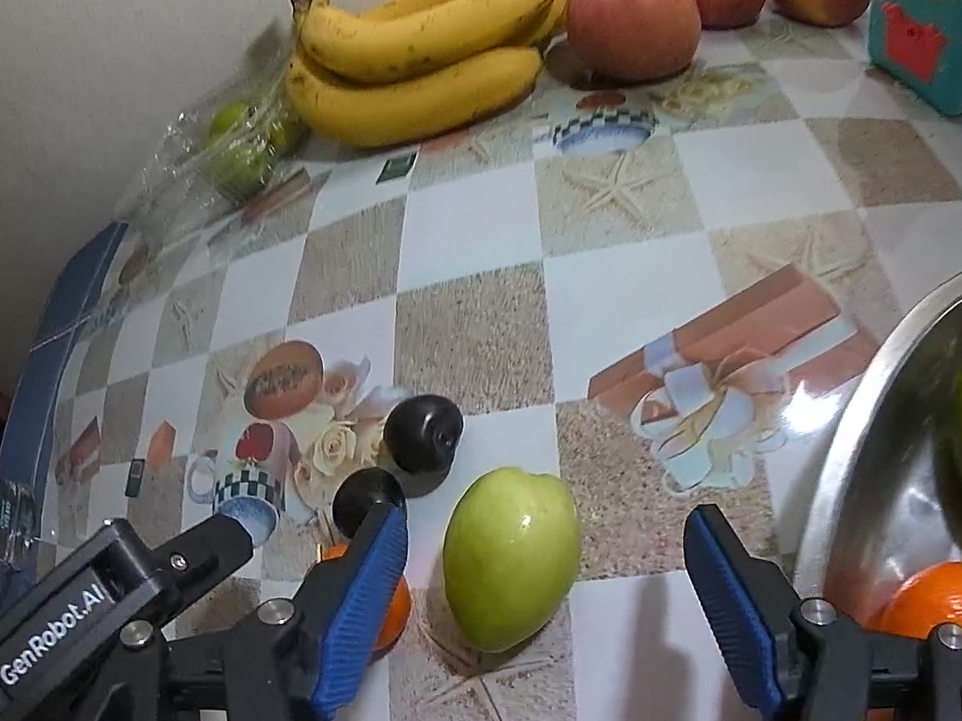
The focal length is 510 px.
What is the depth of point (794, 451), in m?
0.143
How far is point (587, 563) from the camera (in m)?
0.149
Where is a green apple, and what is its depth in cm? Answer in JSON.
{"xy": [513, 530], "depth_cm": 12.5}
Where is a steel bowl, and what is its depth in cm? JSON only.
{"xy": [893, 512], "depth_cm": 12.4}
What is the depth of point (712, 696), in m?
0.121
